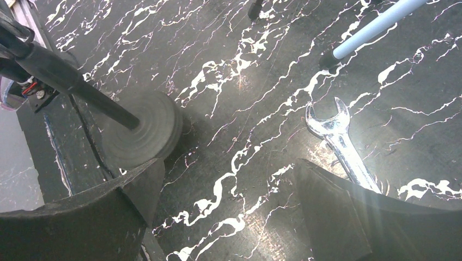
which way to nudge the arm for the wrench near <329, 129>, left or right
Right
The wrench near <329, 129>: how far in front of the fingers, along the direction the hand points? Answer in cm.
Roughly 8.8 centimetres
